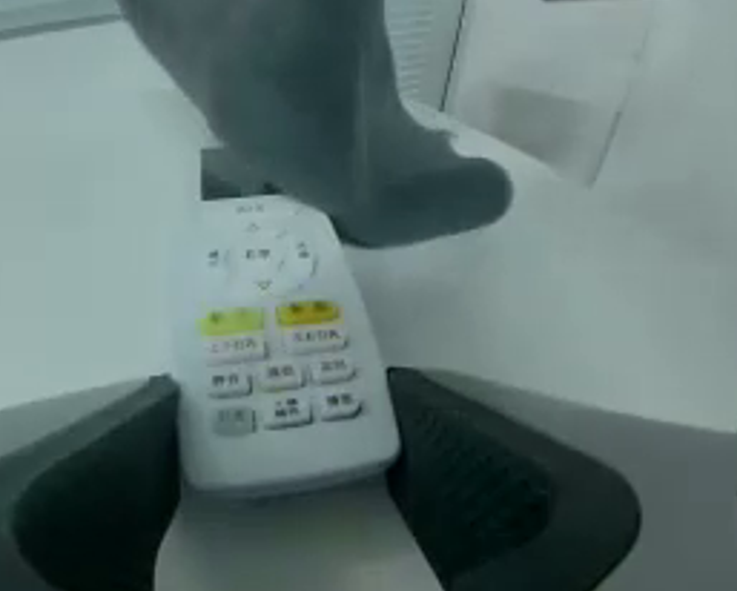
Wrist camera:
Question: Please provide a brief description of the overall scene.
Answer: A white remote control with several labelled buttons, two of them yellowish, is positioned between the dark jaws of a gripper. A dark grey, rounded object extends from the top of the view and partly overlaps the far end of the remote. The surroundings are pale and slightly hazy.

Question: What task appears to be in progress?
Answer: Gripping or handling a remote control

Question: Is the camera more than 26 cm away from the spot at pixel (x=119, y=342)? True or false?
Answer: false

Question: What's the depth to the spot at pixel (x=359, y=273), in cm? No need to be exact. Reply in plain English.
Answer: The camera sees the spot at pixel (x=359, y=273) at a depth of 16 cm.

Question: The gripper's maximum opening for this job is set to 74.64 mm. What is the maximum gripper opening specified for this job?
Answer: The maximum gripper opening is 74.64 mm.

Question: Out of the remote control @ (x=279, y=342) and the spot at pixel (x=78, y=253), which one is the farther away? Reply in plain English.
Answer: Of the pair the remote control @ (x=279, y=342) and the spot at pixel (x=78, y=253), the one farther out is the spot at pixel (x=78, y=253).

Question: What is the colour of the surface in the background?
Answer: White or pale grey

